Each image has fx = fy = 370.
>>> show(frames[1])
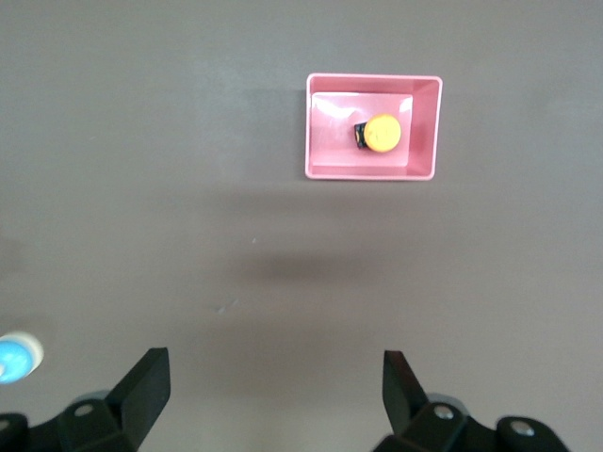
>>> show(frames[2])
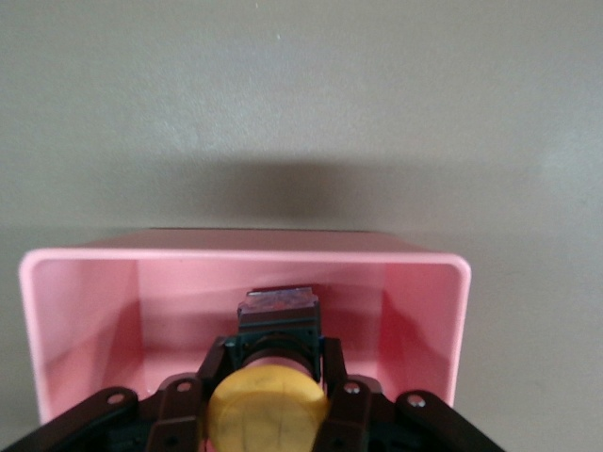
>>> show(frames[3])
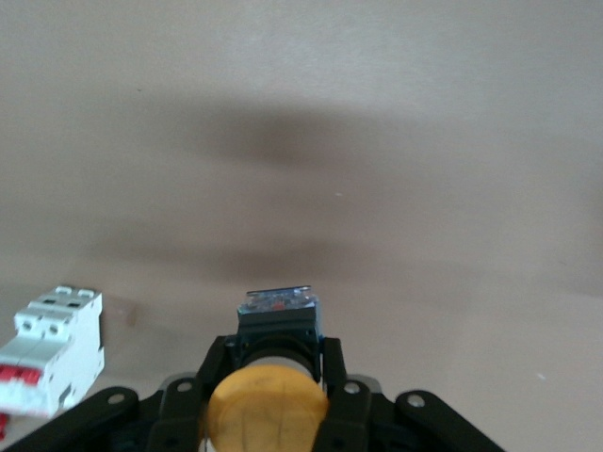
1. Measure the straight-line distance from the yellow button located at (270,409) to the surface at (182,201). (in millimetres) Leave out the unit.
179
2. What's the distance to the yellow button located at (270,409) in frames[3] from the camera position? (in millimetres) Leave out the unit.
109
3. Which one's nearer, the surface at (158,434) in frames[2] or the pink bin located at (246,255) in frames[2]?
surface at (158,434) in frames[2]
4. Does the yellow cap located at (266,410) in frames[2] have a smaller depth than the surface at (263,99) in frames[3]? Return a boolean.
true
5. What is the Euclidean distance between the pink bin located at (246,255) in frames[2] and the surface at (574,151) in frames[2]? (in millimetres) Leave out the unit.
182
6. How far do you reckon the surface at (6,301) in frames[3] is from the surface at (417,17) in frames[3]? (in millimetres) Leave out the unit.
357
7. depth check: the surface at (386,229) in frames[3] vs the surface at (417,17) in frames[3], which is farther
surface at (386,229) in frames[3]
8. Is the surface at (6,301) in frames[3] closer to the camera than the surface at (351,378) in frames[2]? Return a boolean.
false
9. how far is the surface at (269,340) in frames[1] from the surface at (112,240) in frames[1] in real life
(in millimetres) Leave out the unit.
252
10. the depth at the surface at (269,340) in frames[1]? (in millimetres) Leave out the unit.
520
